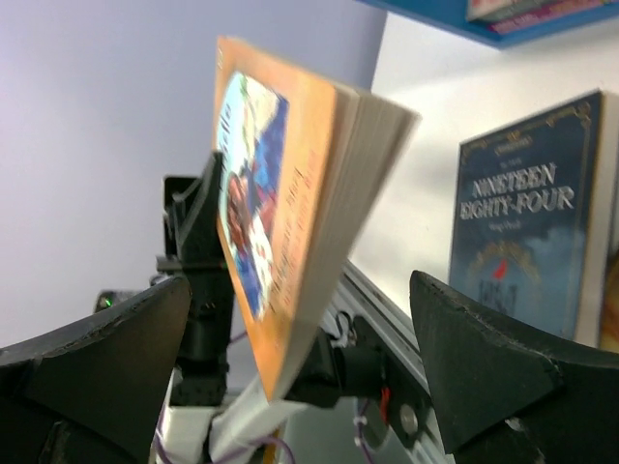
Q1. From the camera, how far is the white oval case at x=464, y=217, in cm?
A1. I can't answer that: there isn't a white oval case in the photo.

